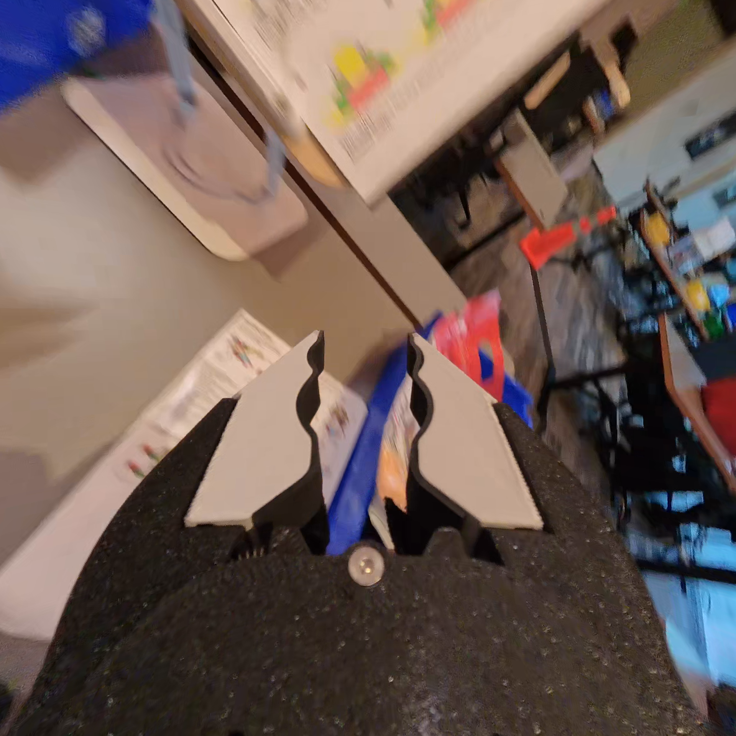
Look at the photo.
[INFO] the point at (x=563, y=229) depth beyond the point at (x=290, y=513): 262.1 centimeters
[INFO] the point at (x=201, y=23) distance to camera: 22.8 centimeters
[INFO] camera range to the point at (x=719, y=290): 451.6 centimeters
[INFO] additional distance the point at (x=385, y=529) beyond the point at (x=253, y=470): 24.4 centimeters
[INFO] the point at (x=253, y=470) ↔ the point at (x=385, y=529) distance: 28.6 centimeters
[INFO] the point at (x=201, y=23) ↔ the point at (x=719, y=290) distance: 684.7 centimeters
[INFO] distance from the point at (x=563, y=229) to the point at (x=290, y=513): 337.0 centimeters
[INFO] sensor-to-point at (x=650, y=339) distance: 352.8 centimeters
